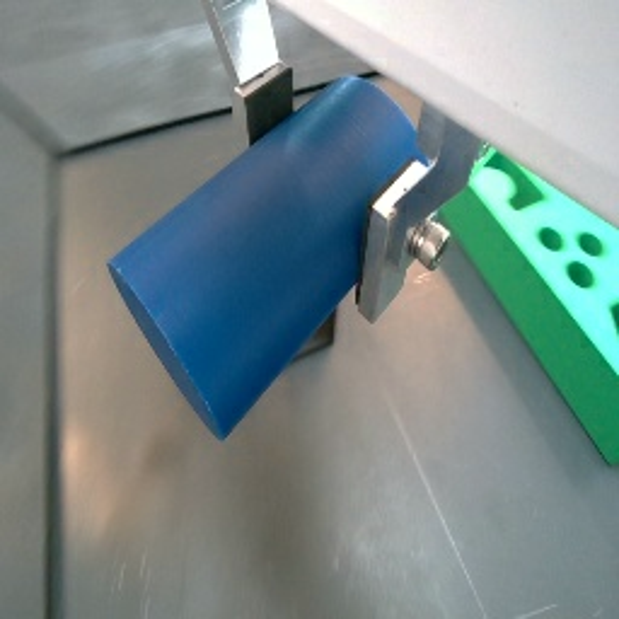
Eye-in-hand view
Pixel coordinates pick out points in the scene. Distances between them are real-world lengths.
How far do you reckon point (412, 136) is from point (136, 51)? Answer: 43.0 centimetres
Find the real distance, not the image one, between point (276, 146) and point (168, 499). Answer: 21.6 centimetres
Has point (455, 564) got more than 17 centimetres of space between it and the camera? Write 1 for yes and 0 for no. Answer: 1
Determine whether point (168, 499) is positioned at a distance of less than 10 centimetres from the camera. Write 1 for yes and 0 for no. Answer: 0
